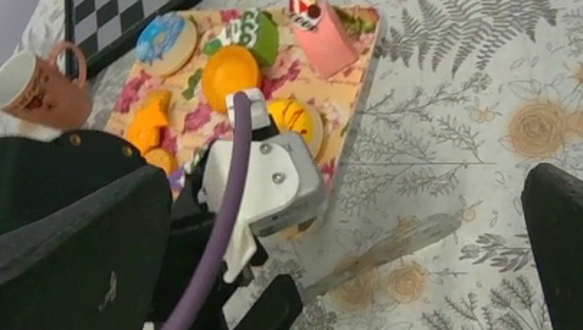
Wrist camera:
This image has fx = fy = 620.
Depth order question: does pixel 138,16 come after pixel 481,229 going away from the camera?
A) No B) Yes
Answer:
B)
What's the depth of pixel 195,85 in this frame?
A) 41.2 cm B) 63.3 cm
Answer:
B)
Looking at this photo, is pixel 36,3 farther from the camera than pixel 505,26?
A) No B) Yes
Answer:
B)
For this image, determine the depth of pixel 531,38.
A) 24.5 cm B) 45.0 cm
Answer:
B)
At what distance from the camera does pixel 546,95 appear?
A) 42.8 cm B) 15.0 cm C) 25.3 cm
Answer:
A)
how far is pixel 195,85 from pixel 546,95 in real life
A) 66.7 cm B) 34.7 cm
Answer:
B)
